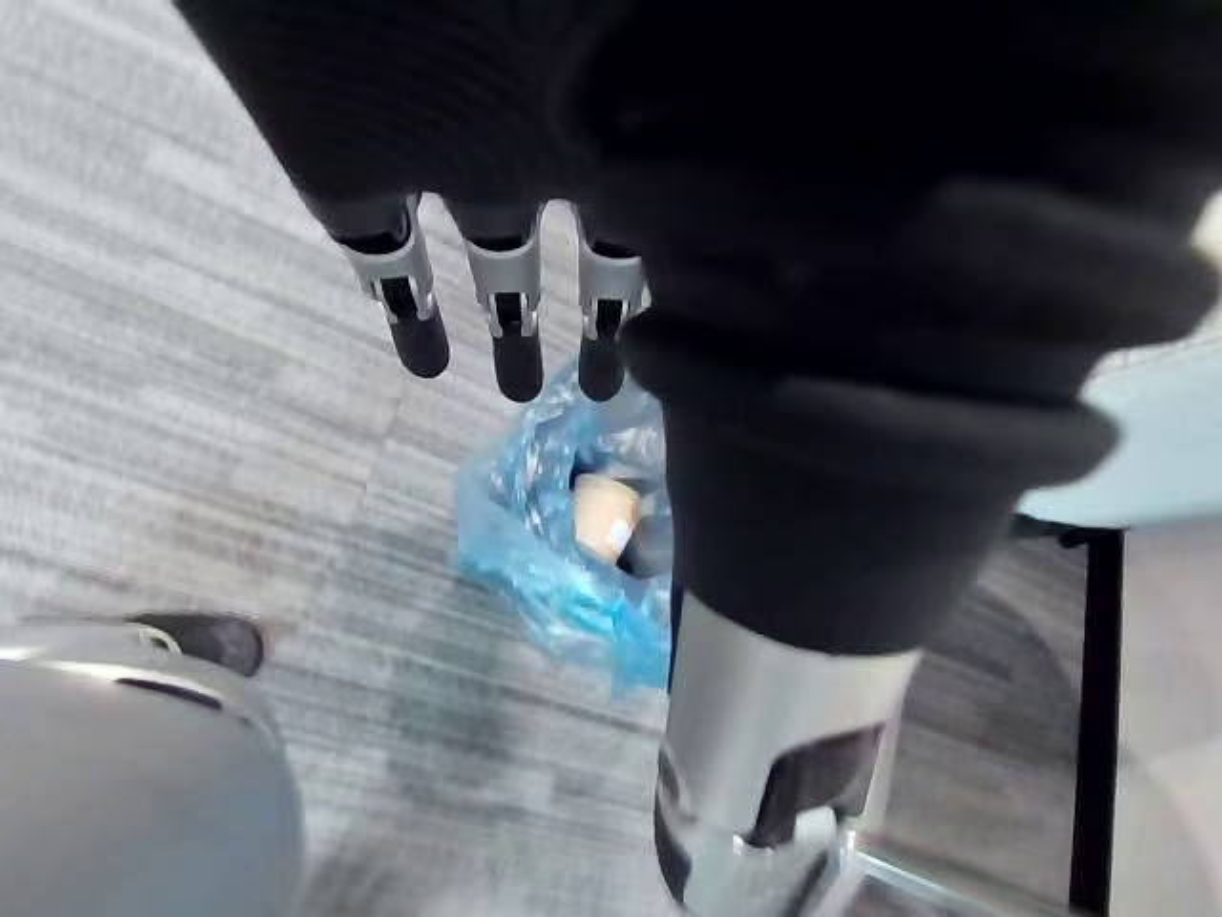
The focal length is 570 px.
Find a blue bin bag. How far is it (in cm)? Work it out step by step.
Location: (596, 616)
Opposite edges: (564, 371), (564, 660)
Apparent size = 660 − 371 = 289 px
Real size ≈ 18.8 cm
Depth = focal length × real size / apparent size = 570 × 18.8 / 289 = 37.1 cm
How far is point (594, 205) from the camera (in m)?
0.07
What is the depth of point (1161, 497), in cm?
62.8
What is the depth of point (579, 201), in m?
0.07
